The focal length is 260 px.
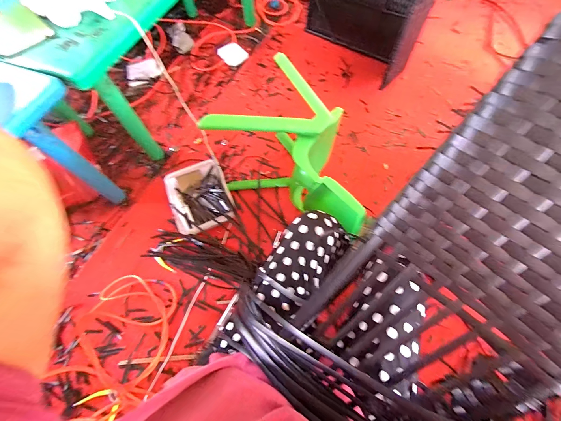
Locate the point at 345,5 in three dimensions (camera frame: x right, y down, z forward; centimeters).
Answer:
(35.5, -112.0, 143.6)

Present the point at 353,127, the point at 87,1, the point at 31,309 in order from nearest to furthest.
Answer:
1. the point at 31,309
2. the point at 87,1
3. the point at 353,127

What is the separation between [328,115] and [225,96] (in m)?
0.769

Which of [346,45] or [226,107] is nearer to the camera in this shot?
[226,107]

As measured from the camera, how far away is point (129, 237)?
1.040m

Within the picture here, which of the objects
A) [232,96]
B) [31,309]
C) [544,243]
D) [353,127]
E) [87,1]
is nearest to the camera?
[31,309]

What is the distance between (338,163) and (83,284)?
107.9 centimetres

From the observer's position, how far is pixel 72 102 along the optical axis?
127.5cm

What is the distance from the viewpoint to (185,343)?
84.3cm

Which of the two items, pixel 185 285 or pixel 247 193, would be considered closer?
pixel 185 285

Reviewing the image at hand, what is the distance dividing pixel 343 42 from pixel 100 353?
73.49 inches

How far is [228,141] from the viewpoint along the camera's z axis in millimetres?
1200

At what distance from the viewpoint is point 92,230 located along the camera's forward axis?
1.053 m

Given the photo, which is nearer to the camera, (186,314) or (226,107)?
(186,314)

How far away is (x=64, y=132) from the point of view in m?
0.991

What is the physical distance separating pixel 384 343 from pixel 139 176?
117.8cm

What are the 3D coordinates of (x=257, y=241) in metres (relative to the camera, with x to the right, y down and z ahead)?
(-0.083, 0.112, 0.959)

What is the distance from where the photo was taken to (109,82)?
0.831m

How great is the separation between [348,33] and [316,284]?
157.9 cm

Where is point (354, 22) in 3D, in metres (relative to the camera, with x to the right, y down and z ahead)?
(0.413, -1.047, 1.467)

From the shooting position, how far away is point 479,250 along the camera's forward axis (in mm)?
217

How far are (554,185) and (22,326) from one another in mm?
350

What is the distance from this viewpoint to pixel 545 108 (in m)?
0.182
